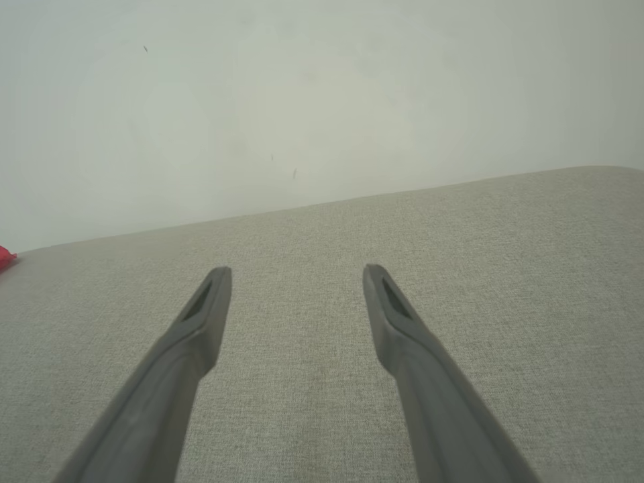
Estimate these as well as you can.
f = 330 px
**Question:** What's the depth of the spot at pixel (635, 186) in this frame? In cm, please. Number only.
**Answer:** 35.7

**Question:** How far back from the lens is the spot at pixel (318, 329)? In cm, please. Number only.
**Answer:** 24.6

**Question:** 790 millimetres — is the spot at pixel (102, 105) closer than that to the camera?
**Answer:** Yes.

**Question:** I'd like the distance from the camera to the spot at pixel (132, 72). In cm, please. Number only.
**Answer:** 54.4

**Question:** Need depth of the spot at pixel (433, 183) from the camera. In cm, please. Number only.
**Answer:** 60.5

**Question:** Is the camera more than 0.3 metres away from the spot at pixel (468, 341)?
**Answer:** No.

